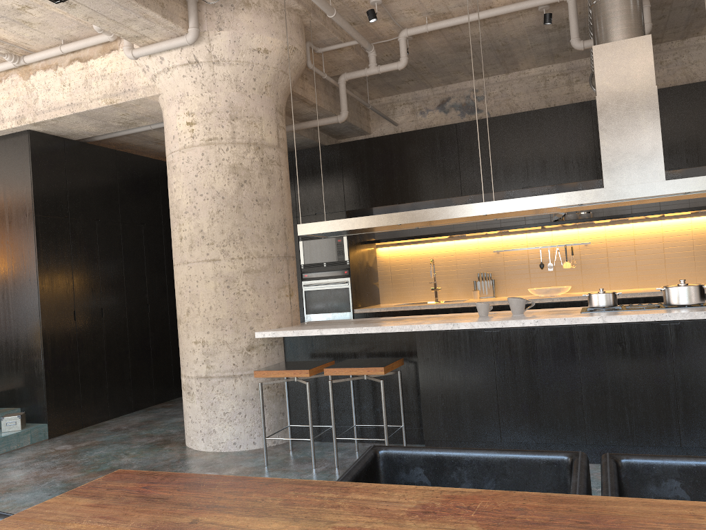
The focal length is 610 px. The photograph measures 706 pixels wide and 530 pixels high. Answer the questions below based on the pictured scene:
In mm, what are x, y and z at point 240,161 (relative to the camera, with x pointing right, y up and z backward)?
(-924, 856, -5044)

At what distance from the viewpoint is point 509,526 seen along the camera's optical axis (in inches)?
50.5

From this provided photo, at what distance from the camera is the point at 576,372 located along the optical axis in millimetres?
3976

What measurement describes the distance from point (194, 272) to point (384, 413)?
199cm

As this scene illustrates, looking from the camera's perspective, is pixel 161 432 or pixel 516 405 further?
pixel 161 432

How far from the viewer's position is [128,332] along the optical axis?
7.00 meters

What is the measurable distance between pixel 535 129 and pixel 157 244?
468 cm

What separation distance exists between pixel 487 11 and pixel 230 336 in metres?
3.76

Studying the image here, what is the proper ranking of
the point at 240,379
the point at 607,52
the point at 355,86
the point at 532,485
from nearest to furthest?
the point at 532,485 → the point at 607,52 → the point at 240,379 → the point at 355,86

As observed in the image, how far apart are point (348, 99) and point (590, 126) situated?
297 cm

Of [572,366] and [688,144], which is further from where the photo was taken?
[688,144]

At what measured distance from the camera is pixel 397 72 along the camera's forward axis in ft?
24.5

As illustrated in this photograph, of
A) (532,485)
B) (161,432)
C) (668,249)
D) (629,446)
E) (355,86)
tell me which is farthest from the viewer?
(355,86)

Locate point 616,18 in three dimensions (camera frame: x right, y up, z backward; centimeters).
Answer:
(180, 168, -417)

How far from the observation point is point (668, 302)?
4125mm

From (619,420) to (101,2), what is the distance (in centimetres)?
440

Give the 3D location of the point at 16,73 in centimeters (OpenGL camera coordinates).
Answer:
(-322, 183, -585)

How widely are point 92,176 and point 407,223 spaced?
392 cm

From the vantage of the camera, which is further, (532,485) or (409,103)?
(409,103)

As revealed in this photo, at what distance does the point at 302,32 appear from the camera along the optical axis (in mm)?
5433

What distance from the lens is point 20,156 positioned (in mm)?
6024

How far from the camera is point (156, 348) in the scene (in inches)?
292

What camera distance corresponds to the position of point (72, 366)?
623 cm
